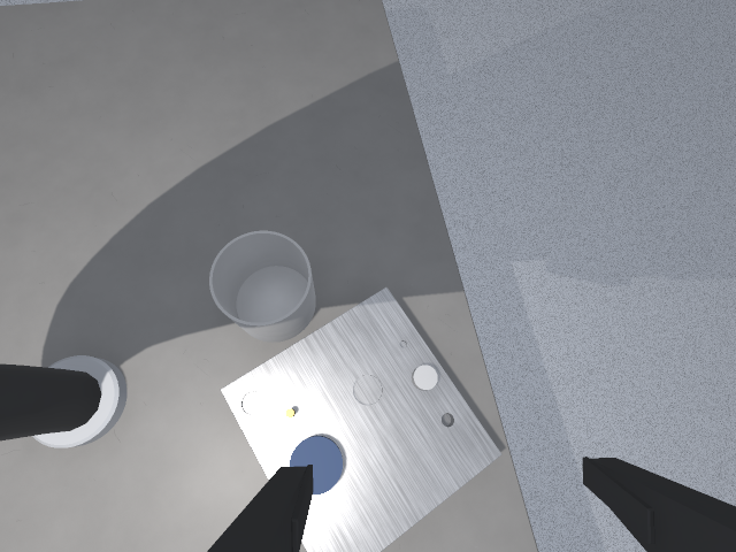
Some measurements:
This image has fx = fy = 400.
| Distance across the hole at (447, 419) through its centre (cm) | 1.4 centimetres |
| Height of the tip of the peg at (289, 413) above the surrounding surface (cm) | 1.4 centimetres |
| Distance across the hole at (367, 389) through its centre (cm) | 3.1 centimetres |
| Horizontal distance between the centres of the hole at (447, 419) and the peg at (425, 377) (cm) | 4.9 centimetres |
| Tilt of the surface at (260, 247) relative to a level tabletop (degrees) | 90° |
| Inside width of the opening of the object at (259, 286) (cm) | 8.9 centimetres |
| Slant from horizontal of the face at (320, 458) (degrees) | 0° |
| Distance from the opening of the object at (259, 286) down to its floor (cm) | 9.3 centimetres |
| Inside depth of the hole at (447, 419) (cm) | 1.3 centimetres |
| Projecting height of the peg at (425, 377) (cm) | 1.3 centimetres |
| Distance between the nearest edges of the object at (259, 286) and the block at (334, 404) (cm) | 1.2 centimetres |
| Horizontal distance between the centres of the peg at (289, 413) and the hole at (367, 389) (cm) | 8.1 centimetres |
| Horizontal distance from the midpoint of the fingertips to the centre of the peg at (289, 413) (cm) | 7.5 centimetres |
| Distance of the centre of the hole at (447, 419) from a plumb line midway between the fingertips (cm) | 8.8 centimetres |
